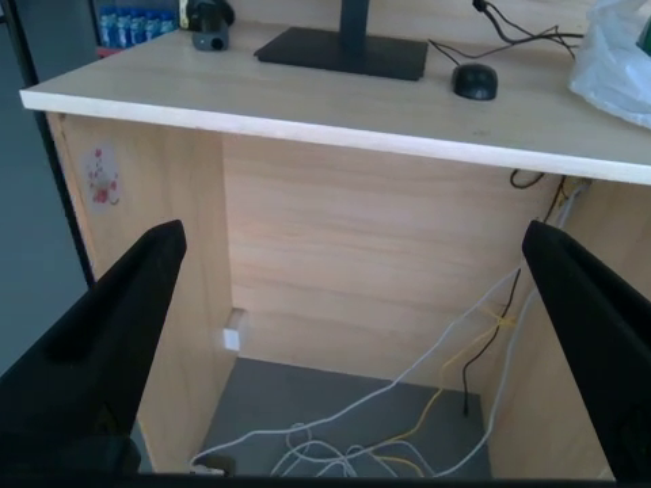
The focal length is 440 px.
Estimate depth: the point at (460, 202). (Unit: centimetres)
90.8 centimetres

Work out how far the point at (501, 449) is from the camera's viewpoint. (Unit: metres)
1.060 metres

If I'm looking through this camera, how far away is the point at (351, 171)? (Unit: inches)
35.3 inches

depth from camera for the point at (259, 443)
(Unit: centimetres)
111.3 centimetres

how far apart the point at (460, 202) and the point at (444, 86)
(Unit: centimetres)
40.5 centimetres

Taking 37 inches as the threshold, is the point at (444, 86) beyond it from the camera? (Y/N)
N

